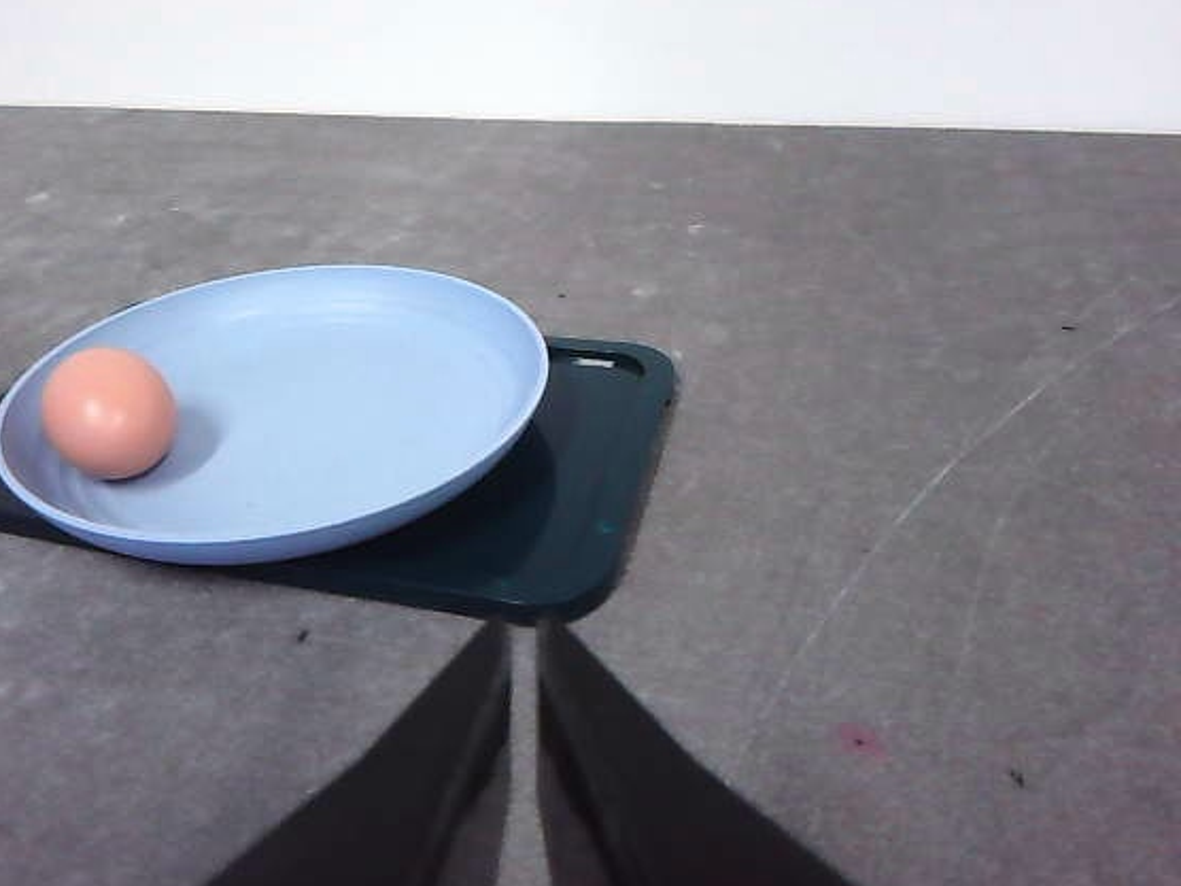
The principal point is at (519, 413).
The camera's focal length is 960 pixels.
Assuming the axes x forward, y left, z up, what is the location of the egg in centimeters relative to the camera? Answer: (32.3, 13.8, 0.3)
